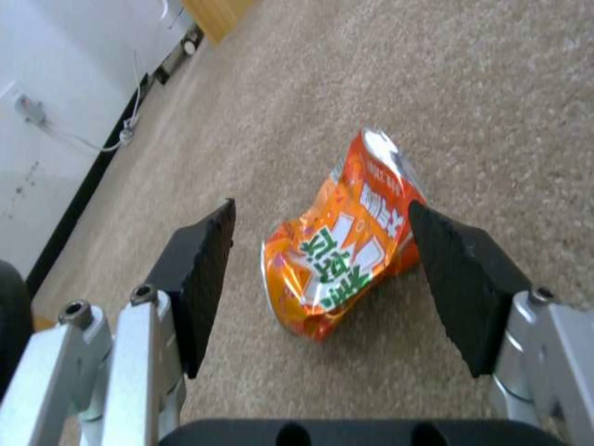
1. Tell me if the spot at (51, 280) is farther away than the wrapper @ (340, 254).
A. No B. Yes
B
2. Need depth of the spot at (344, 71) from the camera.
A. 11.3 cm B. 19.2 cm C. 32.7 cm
C
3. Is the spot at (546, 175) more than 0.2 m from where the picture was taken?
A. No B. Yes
A
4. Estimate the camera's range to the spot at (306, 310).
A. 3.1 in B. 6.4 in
B
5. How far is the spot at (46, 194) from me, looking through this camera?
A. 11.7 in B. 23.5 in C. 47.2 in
C
